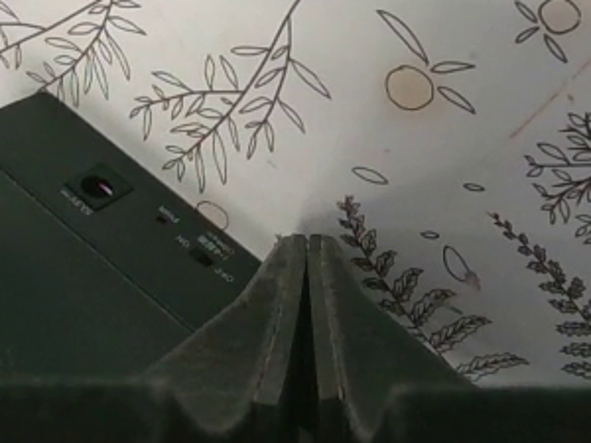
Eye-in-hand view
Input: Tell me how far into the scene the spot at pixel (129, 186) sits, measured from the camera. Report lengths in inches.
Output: About 6.4 in
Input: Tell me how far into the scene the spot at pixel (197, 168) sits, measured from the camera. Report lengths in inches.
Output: About 6.3 in
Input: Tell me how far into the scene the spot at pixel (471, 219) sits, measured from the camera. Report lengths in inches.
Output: About 5.3 in
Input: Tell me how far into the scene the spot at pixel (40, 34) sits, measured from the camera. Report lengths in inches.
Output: About 6.6 in
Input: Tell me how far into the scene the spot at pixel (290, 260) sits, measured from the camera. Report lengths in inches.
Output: About 5.1 in
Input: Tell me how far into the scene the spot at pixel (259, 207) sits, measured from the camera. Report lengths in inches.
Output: About 6.2 in
